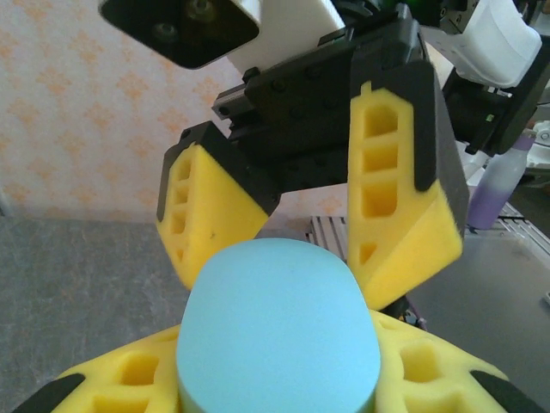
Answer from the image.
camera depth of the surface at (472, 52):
284 millimeters
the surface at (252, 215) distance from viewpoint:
173 millimeters
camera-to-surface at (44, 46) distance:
591 millimeters
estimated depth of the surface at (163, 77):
631 millimeters
